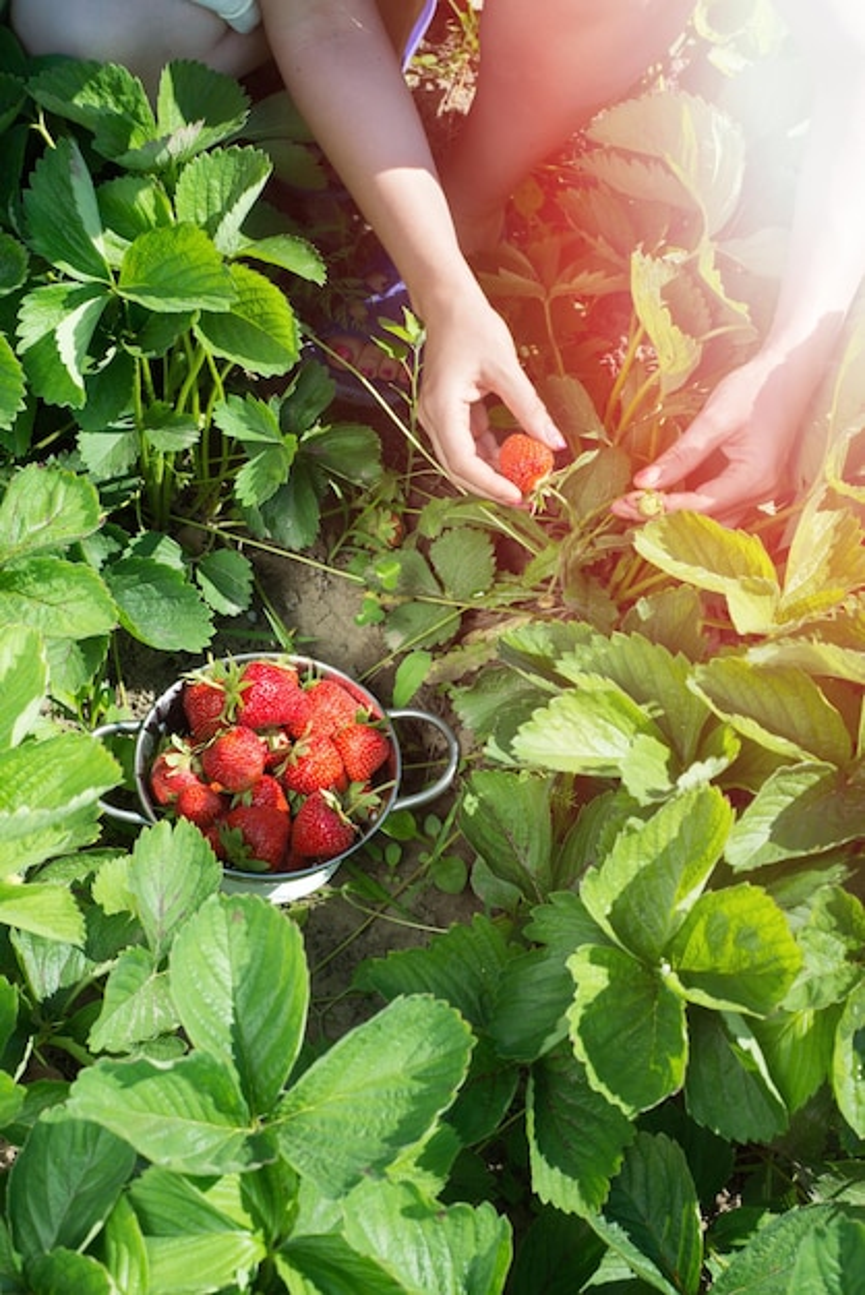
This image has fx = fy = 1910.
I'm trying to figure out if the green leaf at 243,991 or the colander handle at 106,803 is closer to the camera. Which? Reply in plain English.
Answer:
The green leaf sits closer.
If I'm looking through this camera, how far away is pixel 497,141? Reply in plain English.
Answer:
Pixel 497,141 sits about 134.9 centimetres away.
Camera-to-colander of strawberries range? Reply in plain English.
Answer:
Estimated at 119.6 centimetres.
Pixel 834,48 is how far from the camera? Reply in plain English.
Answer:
I'd say 113.6 centimetres.
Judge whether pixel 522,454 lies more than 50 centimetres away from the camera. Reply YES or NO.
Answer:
YES
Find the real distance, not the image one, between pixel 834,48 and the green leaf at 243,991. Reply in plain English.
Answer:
Around 68.0 centimetres, point to point.
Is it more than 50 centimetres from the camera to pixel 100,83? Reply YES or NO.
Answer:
YES
